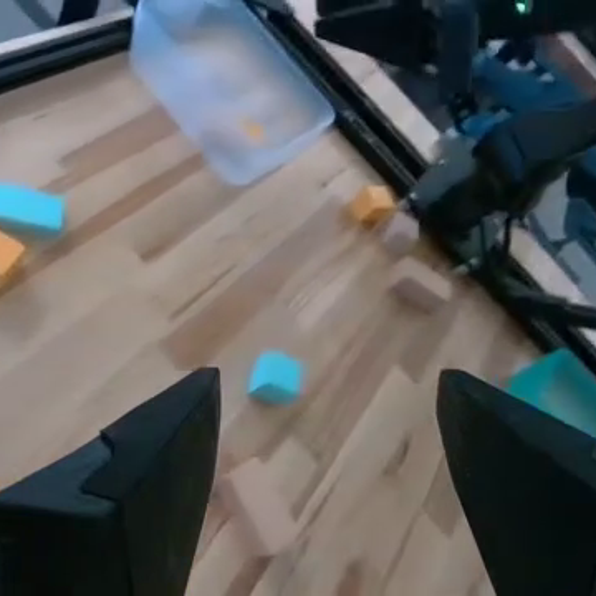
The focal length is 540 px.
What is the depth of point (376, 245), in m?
0.602
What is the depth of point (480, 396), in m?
0.092
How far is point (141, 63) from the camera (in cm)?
50.9
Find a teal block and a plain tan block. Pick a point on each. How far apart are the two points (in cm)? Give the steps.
Teal block: pixel (15, 207), depth ≈ 38.6 cm
Plain tan block: pixel (259, 505), depth ≈ 37.3 cm
Difference in the image plane ≈ 27.5 cm
Depth difference = 38.6 − 37.3 = 1.3 cm
Straight-line distance = √(difference in the image plane² + depth difference²) = √(27.5² + 1.3²) = 27.5 cm
